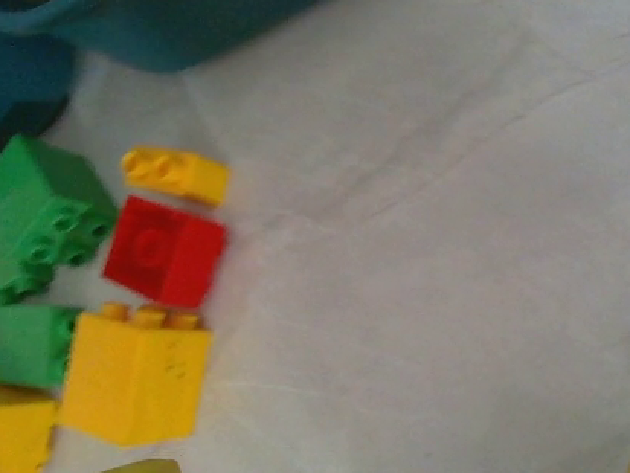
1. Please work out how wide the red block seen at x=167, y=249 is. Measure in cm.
Roughly 4cm.
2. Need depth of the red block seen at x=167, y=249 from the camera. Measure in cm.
Roughly 20cm.
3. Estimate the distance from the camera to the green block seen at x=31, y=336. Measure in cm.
Roughly 23cm.
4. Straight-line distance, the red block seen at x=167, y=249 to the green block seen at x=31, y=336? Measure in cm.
Roughly 8cm.
